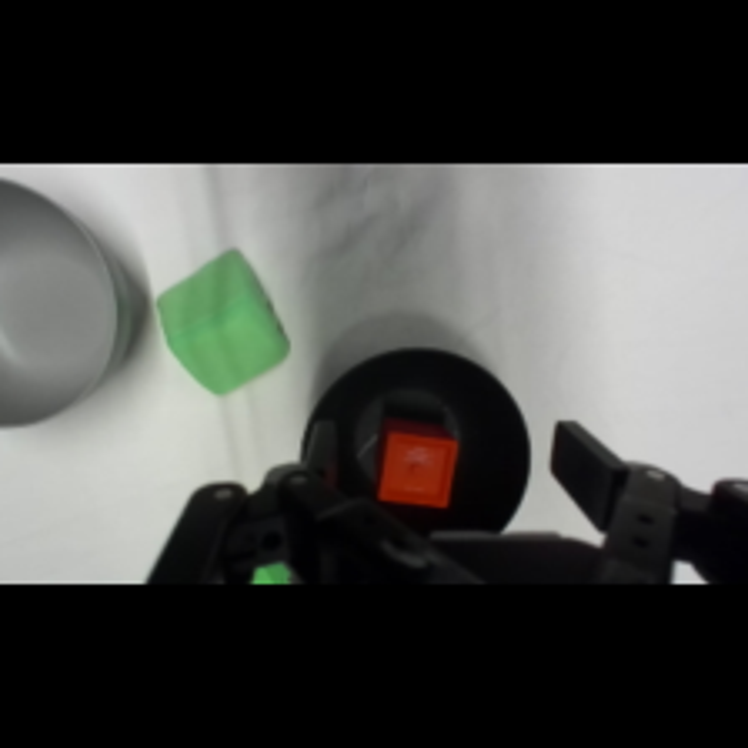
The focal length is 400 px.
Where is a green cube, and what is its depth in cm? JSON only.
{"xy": [222, 318], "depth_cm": 30.3}
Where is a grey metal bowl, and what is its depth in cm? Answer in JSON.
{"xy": [58, 302], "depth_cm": 34.1}
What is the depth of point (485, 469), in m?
0.348
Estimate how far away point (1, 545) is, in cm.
36.6
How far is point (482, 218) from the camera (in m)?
0.342
